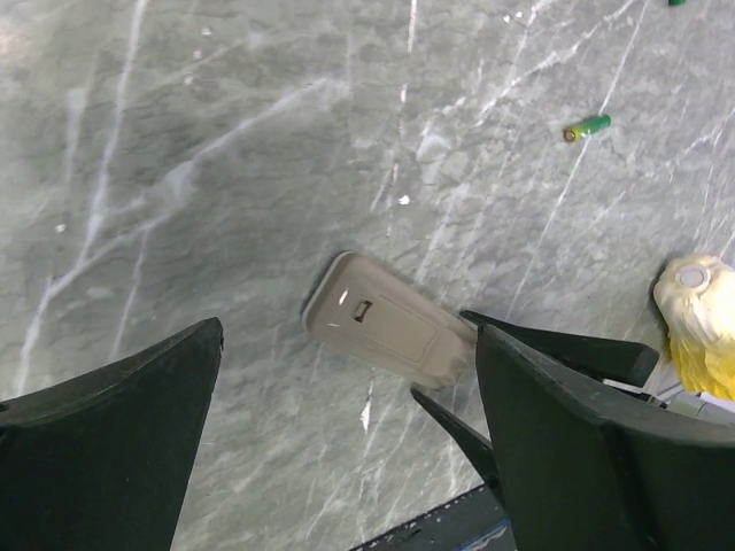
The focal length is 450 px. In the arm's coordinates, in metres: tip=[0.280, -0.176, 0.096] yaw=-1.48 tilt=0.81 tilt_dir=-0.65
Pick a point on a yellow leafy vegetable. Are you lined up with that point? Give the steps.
Yellow leafy vegetable: at (695, 287)
Where the gripper would land if lowered straight down: (251, 268)
Offset right in the picture ≈ 0.431 m
Offset up in the picture ≈ -0.080 m
Picture right, in the arm's axes = (cos(yaw), sin(yaw)) = (cos(-1.48), sin(-1.48)) = (0.091, -0.996)
Picture up, in the arm's axes = (-sin(yaw), cos(yaw)) = (0.996, 0.091)
Move = offset right * picture right + offset up * picture up = 0.431 * (0.091, -0.996) + (-0.080) * (0.996, 0.091) = (-0.040, -0.437) m
Target = tip + move = (0.280, -0.176) + (-0.040, -0.437) = (0.240, -0.613) m
Distance to move = sqrt((-0.040)^2 + (-0.437)^2) = 0.439 m
Lined up (within 0.02 m)? 0.439 >= 0.02, so no
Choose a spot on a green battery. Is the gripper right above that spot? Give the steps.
Green battery: at (575, 132)
Where the gripper would land if lowered straight down: (251, 268)
Offset right in the picture ≈ 0.235 m
Offset up in the picture ≈ 0.064 m
Picture right, in the arm's axes = (cos(yaw), sin(yaw)) = (cos(-1.48), sin(-1.48)) = (0.091, -0.996)
Picture up, in the arm's axes = (-sin(yaw), cos(yaw)) = (0.996, 0.091)
Move = offset right * picture right + offset up * picture up = 0.235 * (0.091, -0.996) + 0.064 * (0.996, 0.091) = (0.085, -0.228) m
Target = tip + move = (0.280, -0.176) + (0.085, -0.228) = (0.365, -0.404) m
Distance to move = sqrt(0.085^2 + (-0.228)^2) = 0.243 m
Lined up (within 0.02 m)? 0.243 >= 0.02, so no
